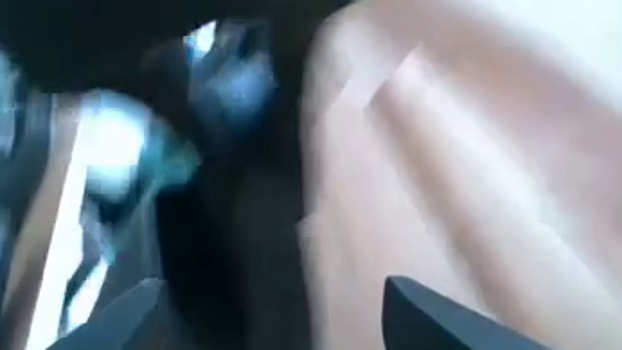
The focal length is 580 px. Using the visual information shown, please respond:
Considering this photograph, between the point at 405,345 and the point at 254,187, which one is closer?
the point at 405,345

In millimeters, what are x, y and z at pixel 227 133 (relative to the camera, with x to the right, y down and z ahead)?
(-23, -11, 160)

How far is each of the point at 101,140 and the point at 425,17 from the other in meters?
0.214

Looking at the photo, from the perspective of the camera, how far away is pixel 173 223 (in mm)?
184

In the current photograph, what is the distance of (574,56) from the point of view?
274mm

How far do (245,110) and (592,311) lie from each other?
0.469ft

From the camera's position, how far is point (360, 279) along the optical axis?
0.315 m

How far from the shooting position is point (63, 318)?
24.9 cm

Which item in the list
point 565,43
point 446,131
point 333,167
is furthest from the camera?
point 333,167

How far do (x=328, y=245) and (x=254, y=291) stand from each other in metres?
0.184

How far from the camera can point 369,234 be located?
0.325m

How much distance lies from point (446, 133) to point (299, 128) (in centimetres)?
16.9

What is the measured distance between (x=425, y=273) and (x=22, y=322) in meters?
0.182

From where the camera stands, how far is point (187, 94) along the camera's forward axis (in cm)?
15.0

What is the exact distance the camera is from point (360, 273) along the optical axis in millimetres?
317

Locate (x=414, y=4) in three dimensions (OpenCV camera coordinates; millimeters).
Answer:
(65, -110, 396)

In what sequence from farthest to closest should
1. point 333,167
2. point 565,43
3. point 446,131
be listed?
point 333,167 > point 446,131 > point 565,43

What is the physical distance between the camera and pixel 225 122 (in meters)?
0.159

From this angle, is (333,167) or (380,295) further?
(333,167)

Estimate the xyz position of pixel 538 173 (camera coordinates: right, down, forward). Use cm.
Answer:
(9.3, 0.0, 25.9)

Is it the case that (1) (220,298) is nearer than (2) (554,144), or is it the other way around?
(1) (220,298)

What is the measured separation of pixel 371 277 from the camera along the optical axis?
0.309 meters
